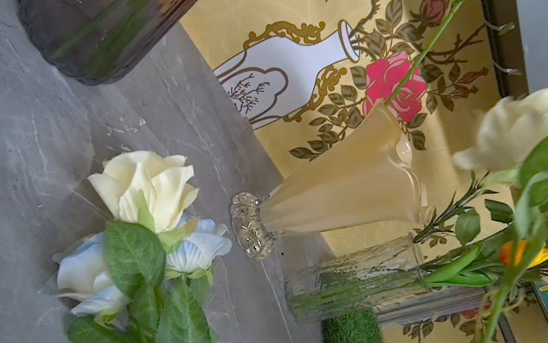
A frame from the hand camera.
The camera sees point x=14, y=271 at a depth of 0.239 m.
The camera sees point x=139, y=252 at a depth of 0.258 m.
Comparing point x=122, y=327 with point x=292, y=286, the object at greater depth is point x=292, y=286.
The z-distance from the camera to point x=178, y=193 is 0.285 m.
